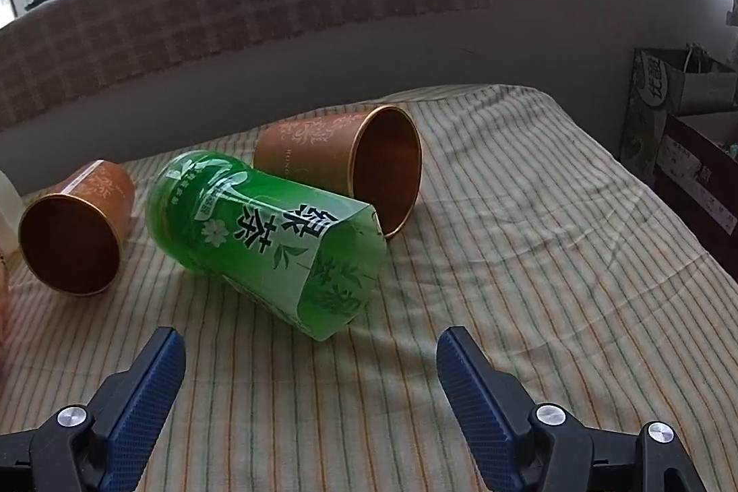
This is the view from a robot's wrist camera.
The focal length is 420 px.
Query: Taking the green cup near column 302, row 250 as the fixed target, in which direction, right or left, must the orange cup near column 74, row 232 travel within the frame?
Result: right
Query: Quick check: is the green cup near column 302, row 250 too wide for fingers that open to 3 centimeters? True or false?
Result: true
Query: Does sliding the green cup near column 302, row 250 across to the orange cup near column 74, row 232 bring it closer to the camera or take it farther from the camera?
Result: farther
